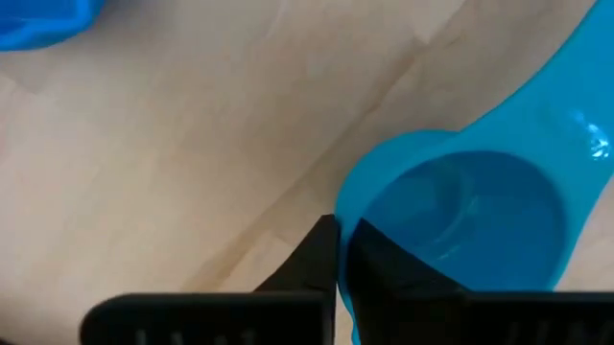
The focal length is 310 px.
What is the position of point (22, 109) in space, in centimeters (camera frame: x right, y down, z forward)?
(-9.2, -2.1, 9.9)

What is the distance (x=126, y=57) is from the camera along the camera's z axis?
0.315ft

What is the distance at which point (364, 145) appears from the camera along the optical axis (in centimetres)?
11.2

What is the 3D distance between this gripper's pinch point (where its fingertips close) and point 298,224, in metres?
0.018

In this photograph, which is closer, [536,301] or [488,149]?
[536,301]

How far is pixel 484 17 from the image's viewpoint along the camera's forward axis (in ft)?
0.328

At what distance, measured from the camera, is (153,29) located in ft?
0.308

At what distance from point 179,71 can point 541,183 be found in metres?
0.116

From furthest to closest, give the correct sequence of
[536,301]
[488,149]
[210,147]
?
[210,147] > [488,149] > [536,301]

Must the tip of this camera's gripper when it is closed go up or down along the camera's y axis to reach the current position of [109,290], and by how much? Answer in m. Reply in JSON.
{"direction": "down", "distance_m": 0.028}

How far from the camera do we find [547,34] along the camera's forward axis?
0.103 m

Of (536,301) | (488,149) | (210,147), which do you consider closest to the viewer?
(536,301)

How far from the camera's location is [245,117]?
0.105m

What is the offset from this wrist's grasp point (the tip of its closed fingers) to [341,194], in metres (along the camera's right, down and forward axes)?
(0.001, -0.012, 0.003)

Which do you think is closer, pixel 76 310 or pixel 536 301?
pixel 536 301

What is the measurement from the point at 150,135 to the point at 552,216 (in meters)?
0.131

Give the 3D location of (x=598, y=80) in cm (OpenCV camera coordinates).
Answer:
(7.4, -2.4, 7.8)

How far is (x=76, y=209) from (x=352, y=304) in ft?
0.337

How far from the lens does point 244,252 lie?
0.405ft

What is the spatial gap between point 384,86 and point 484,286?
0.076m

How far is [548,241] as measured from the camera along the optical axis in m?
0.096

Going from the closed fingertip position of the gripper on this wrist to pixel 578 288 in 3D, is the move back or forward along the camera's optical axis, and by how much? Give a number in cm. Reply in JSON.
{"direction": "forward", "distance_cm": 3.2}

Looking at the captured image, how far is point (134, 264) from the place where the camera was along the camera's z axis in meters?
0.121

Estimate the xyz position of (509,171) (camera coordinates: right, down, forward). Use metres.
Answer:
(0.062, -0.001, 0.095)

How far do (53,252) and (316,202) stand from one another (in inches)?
4.01

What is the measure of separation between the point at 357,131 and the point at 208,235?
0.224 ft

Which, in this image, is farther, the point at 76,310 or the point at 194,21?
the point at 76,310
